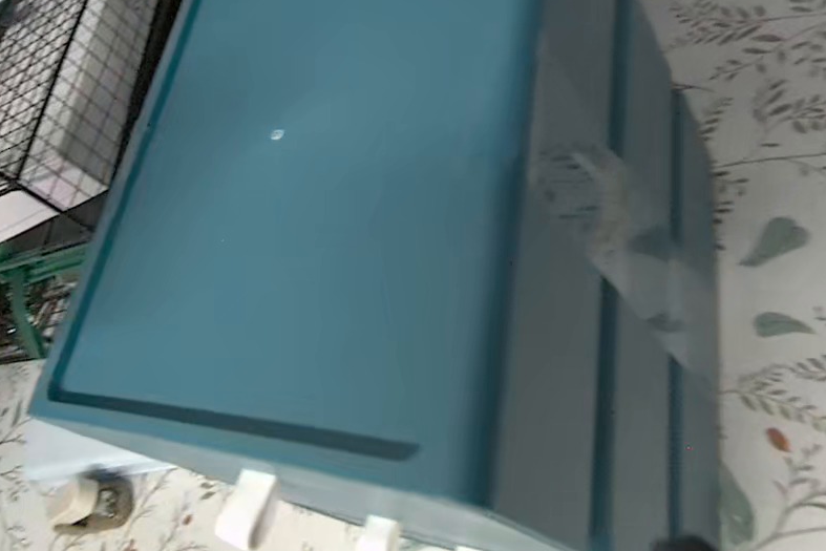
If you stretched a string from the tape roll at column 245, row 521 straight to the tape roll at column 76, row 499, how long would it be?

13.6 inches

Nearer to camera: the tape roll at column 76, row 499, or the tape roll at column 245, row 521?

the tape roll at column 245, row 521

